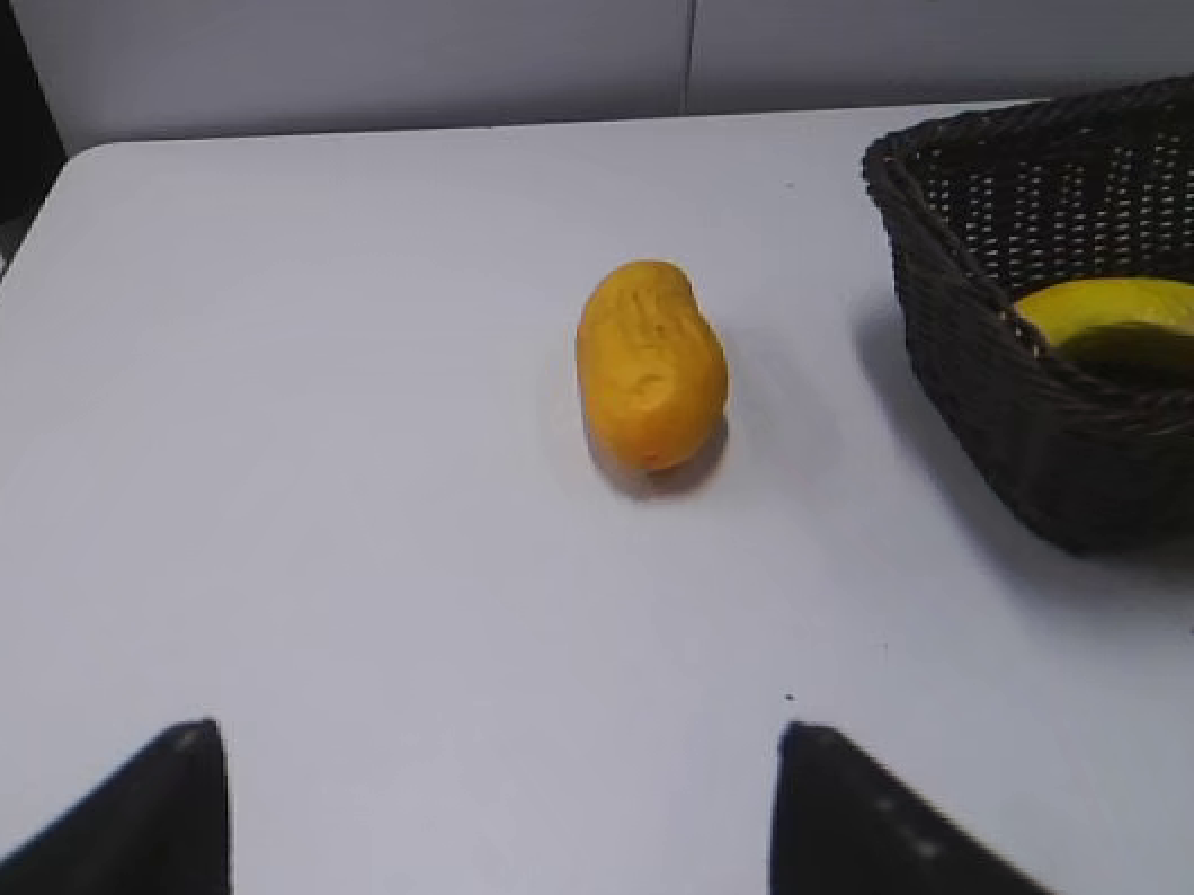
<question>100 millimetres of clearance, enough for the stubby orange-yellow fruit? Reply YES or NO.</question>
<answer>YES</answer>
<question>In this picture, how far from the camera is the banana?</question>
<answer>452 millimetres</answer>
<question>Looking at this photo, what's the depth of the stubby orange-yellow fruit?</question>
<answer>450 millimetres</answer>
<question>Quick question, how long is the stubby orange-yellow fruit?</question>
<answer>102 millimetres</answer>
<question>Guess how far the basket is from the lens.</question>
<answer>396 millimetres</answer>
